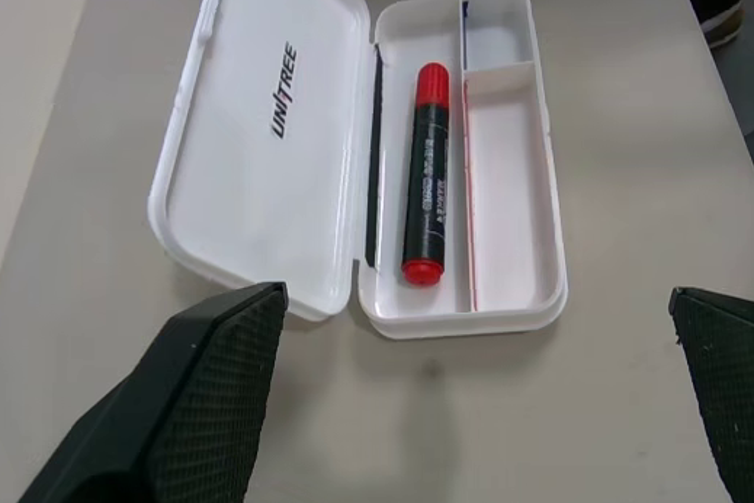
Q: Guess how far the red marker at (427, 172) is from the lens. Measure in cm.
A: 26.4
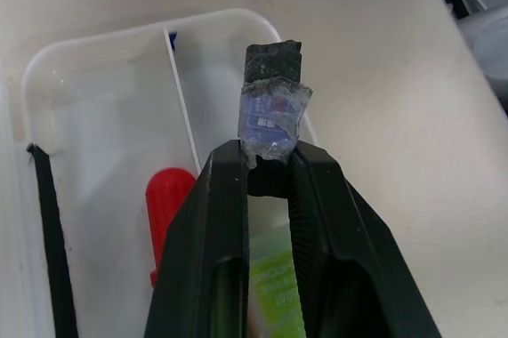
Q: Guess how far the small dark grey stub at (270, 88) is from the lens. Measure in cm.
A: 9.2
